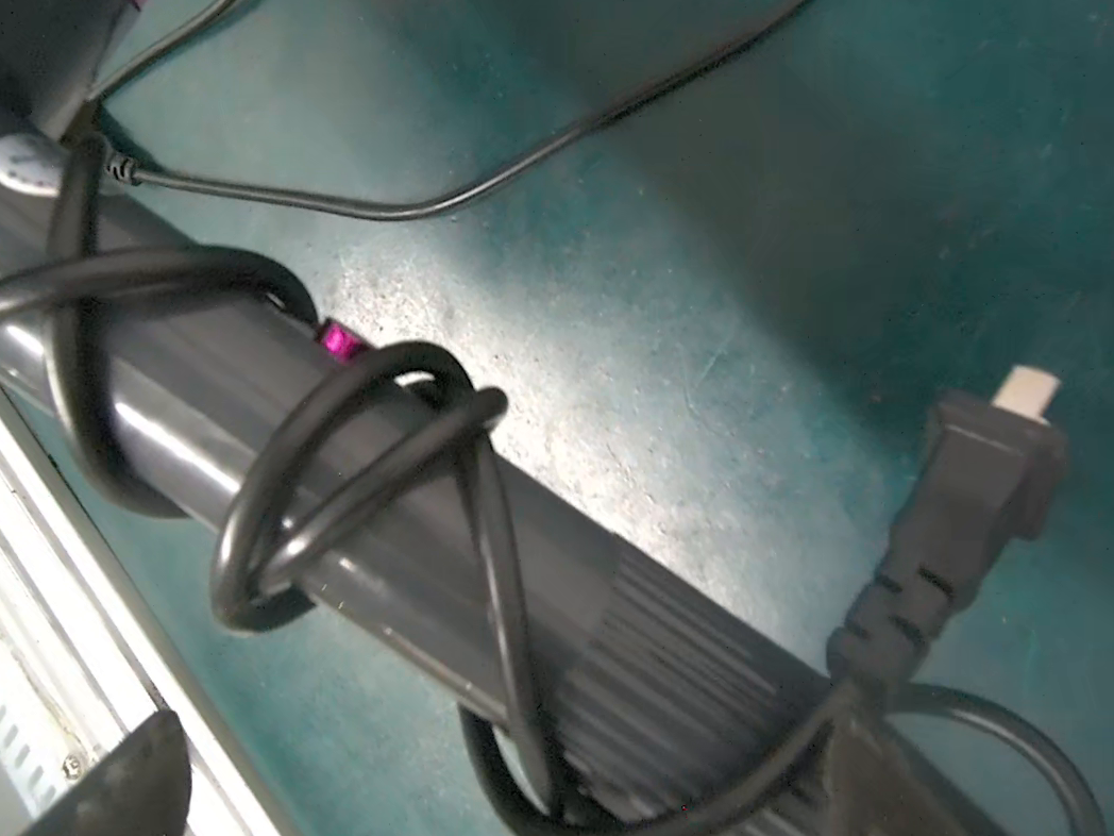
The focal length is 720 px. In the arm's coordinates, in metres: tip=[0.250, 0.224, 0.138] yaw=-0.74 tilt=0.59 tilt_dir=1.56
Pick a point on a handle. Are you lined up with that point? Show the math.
Handle: at (557, 608)
Going straight down, the gripper lands at: (518, 730)
Gap right in the image ≈ 0.004 m
Gap up in the image ≈ 0.015 m
Image right, in the arm's axes = (cos(yaw), sin(yaw)) = (cos(-0.74), sin(-0.74)) = (0.738, -0.674)
Image up, in the arm's axes = (-sin(yaw), cos(yaw)) = (0.674, 0.738)
Move = gap right · image right + gap up · image up = 0.004 · (0.738, -0.674) + 0.015 · (0.674, 0.738) = (0.013, 0.008) m
New position = tip + move = (0.250, 0.224) + (0.013, 0.008) = (0.263, 0.232) m
Length of the move = √(0.013² + 0.008²) = 0.015 m
Lined up (within 0.02 m)? 0.015 < 0.02, so yes
